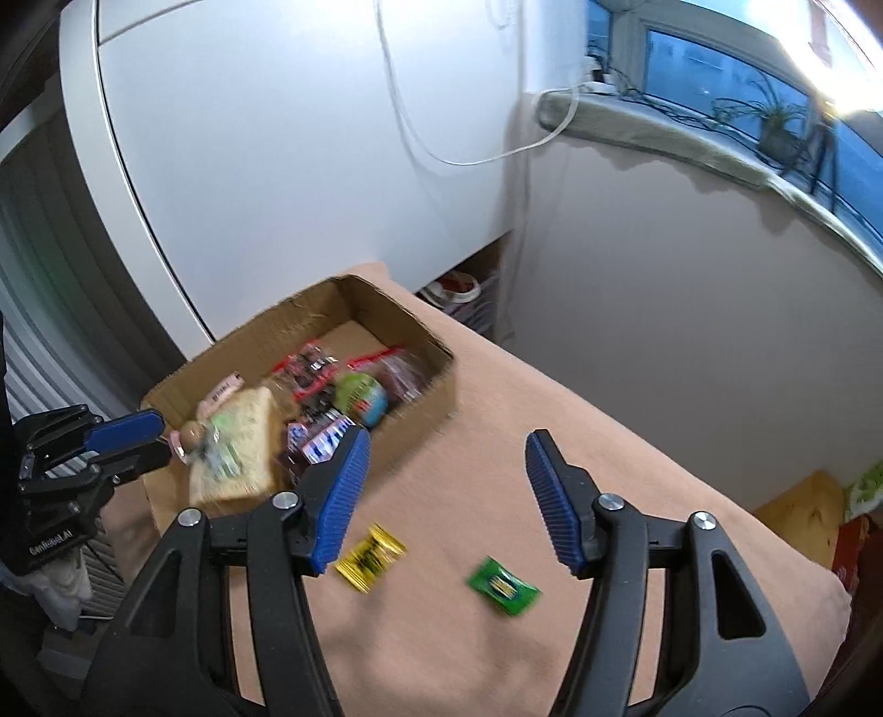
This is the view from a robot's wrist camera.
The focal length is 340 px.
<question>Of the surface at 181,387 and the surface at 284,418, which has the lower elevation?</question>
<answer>the surface at 284,418</answer>
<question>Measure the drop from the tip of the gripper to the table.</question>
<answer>0.126 metres</answer>
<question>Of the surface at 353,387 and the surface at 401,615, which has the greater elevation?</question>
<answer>the surface at 353,387</answer>
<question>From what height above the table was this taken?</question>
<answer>0.248 metres</answer>
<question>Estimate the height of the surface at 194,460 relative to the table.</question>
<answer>0.043 metres</answer>
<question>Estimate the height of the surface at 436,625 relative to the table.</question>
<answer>0.000 metres</answer>
